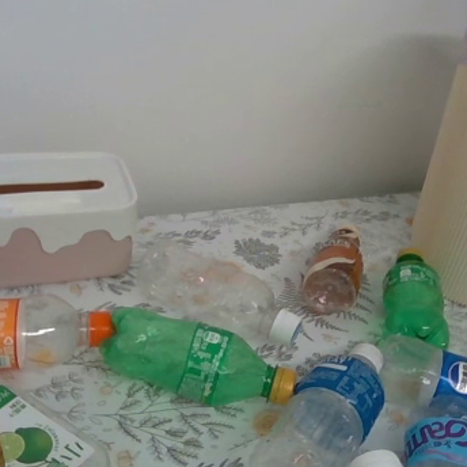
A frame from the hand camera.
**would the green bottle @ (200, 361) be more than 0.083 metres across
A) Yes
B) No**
B) No

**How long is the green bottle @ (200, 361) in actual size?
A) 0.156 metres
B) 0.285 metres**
A) 0.156 metres

